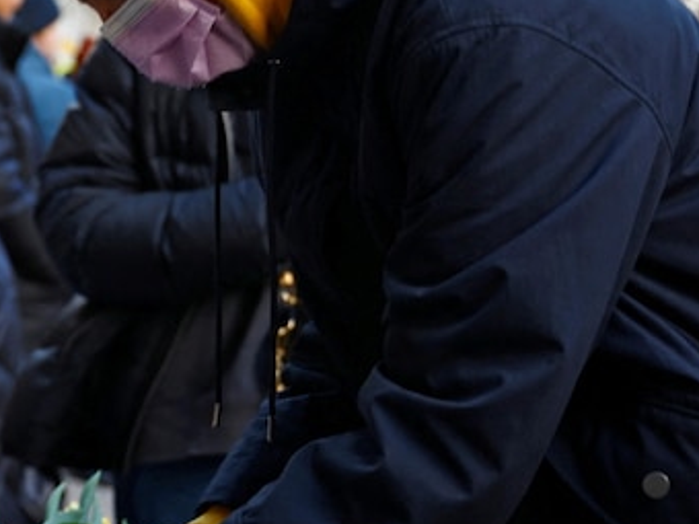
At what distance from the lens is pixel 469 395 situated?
139 centimetres

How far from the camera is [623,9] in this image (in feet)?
4.85

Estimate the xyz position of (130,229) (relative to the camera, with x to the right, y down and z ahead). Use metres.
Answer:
(-0.38, -0.06, 3.23)

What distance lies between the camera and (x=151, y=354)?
326cm

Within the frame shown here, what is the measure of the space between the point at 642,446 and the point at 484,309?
21cm

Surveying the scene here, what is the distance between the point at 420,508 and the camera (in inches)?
55.0

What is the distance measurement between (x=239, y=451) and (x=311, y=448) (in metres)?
0.48

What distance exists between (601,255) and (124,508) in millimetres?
2051

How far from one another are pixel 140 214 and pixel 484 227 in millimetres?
1902

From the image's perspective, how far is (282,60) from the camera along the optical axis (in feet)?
5.33

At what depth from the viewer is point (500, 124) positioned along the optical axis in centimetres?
140

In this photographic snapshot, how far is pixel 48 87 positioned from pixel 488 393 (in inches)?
194

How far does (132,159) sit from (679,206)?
78.2 inches

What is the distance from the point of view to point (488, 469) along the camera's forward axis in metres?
1.40

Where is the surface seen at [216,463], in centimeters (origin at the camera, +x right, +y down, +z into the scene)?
(-23, 35, 320)

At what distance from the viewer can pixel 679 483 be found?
58.7 inches

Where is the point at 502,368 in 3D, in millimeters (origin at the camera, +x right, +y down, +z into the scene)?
(112, 79, 1385)

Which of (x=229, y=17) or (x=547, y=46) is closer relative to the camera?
(x=547, y=46)

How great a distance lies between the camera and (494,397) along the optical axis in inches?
54.3
